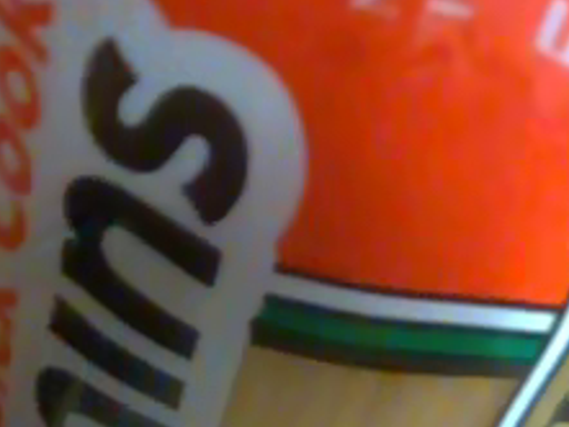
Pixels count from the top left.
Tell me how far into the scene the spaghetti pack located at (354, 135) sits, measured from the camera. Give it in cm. about 5.1 cm
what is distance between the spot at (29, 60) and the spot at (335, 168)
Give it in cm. about 2.1 cm
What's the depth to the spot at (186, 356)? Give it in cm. about 5.8 cm
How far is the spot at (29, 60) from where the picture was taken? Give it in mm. about 54 mm
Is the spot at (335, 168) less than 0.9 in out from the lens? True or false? false
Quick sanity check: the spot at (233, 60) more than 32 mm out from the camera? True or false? true
